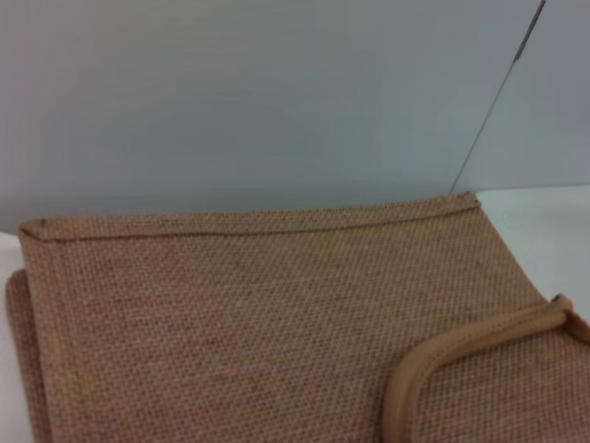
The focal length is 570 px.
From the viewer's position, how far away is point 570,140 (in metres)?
0.530

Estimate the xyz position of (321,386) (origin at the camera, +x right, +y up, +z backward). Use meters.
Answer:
(0.010, -0.066, -0.229)

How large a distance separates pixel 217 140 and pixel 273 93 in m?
0.044

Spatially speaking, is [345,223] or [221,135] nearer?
[345,223]

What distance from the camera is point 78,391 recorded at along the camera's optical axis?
0.200m

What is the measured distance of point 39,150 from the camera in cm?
30.0

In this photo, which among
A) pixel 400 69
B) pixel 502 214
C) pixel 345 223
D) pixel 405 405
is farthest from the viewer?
pixel 502 214

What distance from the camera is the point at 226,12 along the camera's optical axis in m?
0.302

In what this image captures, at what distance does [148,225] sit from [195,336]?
0.060m

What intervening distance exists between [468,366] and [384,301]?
0.047m

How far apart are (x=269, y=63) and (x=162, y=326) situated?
173mm

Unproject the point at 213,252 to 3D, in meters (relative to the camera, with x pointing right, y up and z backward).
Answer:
(-0.038, -0.014, -0.266)

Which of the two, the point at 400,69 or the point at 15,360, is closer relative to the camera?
the point at 15,360

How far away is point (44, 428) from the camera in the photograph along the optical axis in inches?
7.77

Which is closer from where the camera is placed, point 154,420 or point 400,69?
point 154,420

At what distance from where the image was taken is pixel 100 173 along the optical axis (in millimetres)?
322

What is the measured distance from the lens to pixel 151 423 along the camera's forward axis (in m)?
0.199

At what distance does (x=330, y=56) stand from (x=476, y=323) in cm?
17.8

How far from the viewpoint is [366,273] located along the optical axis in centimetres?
28.9

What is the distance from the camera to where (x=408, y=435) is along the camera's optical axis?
0.218m

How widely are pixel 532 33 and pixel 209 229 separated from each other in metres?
0.296

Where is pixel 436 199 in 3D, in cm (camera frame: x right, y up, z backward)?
(8.5, 1.3, -34.7)

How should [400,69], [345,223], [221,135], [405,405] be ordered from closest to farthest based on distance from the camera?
[405,405] < [345,223] < [221,135] < [400,69]
